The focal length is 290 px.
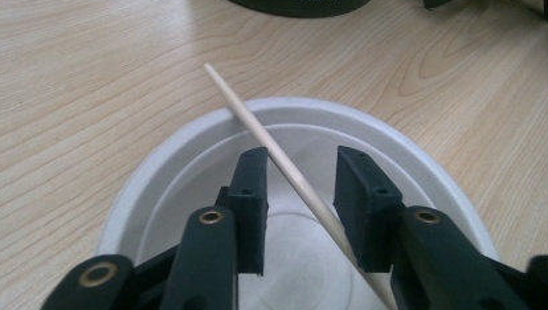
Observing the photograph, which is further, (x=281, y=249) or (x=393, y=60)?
(x=393, y=60)

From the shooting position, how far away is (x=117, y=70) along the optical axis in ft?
0.599

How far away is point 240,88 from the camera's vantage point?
18.8 cm

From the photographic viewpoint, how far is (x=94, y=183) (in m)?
0.144

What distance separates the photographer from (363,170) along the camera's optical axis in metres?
0.084

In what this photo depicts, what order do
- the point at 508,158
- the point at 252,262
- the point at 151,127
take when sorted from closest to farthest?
the point at 252,262 < the point at 151,127 < the point at 508,158

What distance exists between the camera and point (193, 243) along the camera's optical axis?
0.199 feet

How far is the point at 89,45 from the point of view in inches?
7.50

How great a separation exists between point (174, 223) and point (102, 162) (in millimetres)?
69

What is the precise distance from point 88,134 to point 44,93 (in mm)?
42

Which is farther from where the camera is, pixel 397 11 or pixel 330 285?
pixel 397 11

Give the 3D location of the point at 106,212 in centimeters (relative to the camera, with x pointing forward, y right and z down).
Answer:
(13.7, -8.1, 2.8)

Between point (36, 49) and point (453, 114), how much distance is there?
282 mm

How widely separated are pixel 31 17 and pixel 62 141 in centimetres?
11.1

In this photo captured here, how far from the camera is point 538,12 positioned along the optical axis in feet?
0.947

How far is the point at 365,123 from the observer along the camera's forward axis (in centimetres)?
12.5

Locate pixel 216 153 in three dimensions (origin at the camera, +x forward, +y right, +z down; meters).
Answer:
(0.117, -0.023, -0.001)

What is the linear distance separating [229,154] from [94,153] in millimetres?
82

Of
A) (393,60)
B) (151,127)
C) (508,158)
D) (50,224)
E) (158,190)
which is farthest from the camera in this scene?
(393,60)

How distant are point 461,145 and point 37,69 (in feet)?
0.895

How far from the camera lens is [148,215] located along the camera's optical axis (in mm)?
98

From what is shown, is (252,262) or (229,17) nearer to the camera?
(252,262)

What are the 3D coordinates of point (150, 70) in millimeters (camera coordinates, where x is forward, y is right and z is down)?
(186, -81, -55)
